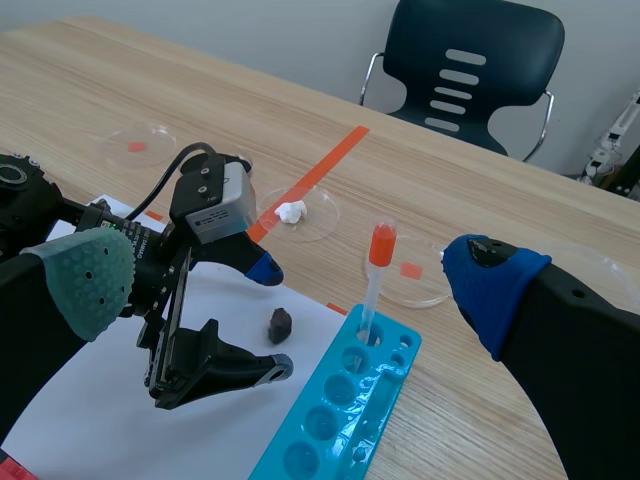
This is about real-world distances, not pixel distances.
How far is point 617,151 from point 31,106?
144.5cm

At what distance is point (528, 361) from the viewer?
3.35 inches

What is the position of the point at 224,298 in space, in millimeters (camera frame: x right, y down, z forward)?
(-91, 54, 350)

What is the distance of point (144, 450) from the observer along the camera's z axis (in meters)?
0.259

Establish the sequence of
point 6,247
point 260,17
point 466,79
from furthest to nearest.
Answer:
1. point 260,17
2. point 466,79
3. point 6,247

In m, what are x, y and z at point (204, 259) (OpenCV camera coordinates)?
(-0.096, 0.017, 0.307)

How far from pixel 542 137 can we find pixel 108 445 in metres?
1.288

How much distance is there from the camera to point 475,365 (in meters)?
0.335

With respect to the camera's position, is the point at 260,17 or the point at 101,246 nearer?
the point at 101,246

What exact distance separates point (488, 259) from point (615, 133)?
4.491 ft

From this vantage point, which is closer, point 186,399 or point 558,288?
point 558,288

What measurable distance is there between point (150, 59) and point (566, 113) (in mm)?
1193

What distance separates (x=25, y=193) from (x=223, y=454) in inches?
8.04

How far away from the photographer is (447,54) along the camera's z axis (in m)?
1.052

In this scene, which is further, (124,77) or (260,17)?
(260,17)

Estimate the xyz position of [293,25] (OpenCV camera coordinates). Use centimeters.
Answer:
(-10.7, -69.1, 126.2)

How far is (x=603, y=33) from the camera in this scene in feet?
3.438

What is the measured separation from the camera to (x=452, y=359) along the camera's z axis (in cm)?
33.6

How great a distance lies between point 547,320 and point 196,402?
10.63 inches

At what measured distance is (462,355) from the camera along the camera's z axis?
0.339 m

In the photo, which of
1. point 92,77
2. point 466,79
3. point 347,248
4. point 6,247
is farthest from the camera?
point 466,79

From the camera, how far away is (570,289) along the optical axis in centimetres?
7.6

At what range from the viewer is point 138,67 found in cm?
65.0
